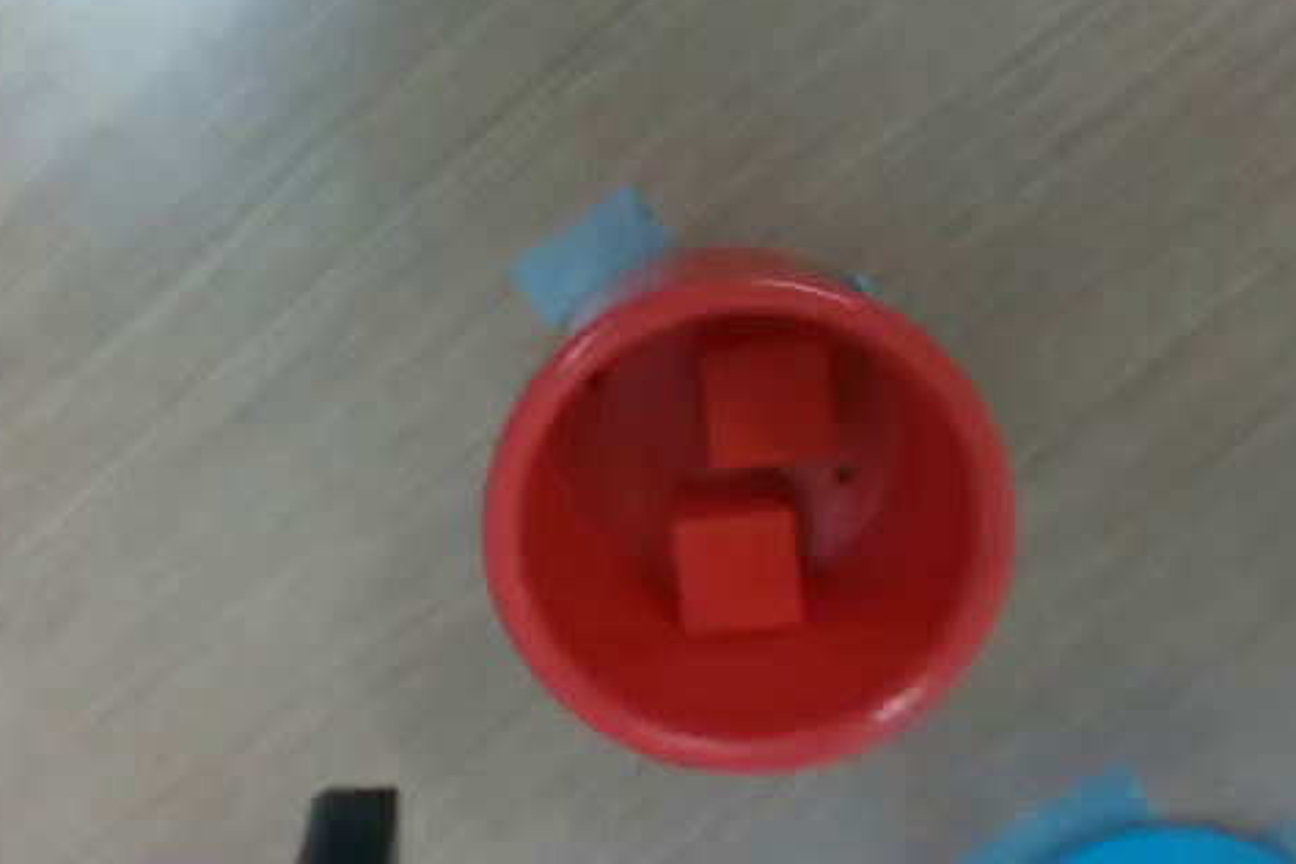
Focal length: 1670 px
From the camera, how far is the red bin? (in inches) Reply in plain English. Answer: Measured from the camera, the red bin is 13.2 inches away.
narrower than 9 inches, the red bin? Answer: yes
